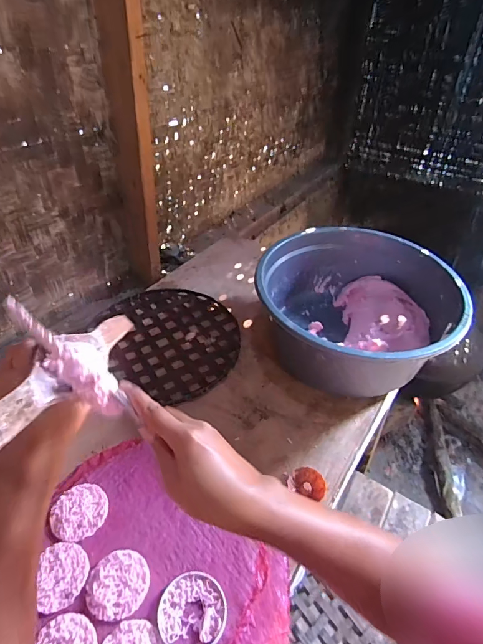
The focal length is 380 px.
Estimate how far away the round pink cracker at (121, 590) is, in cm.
51.9
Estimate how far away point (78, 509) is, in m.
0.580
